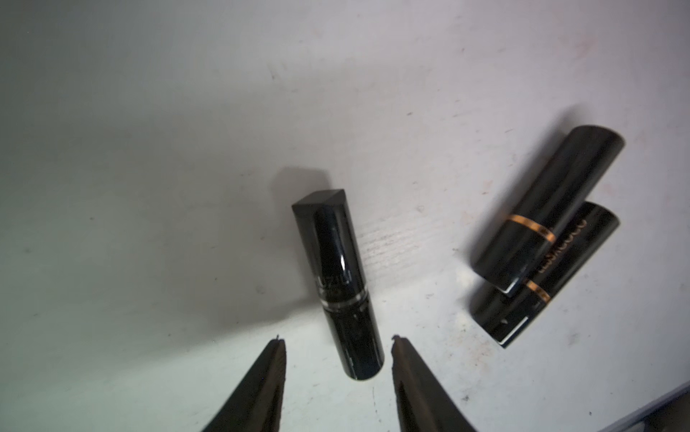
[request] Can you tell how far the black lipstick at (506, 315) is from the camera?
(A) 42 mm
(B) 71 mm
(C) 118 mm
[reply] C
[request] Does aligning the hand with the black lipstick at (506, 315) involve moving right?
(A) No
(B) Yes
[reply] B
